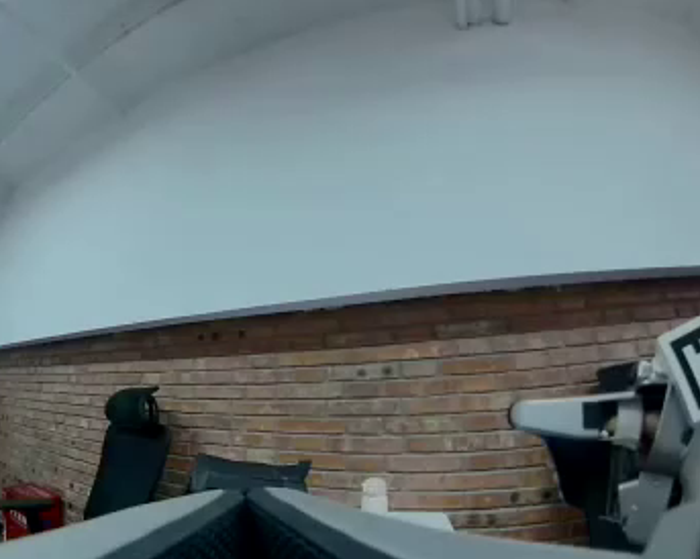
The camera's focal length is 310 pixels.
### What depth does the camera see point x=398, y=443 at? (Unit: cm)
About 90.1 centimetres.

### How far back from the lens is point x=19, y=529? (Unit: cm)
About 59.8 centimetres.

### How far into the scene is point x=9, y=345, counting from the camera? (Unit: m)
About 1.166 metres.

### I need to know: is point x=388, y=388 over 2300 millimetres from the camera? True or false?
False.

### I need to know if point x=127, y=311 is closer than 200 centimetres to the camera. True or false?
True.

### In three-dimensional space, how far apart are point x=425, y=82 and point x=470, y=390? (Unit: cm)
About 119.4 centimetres.

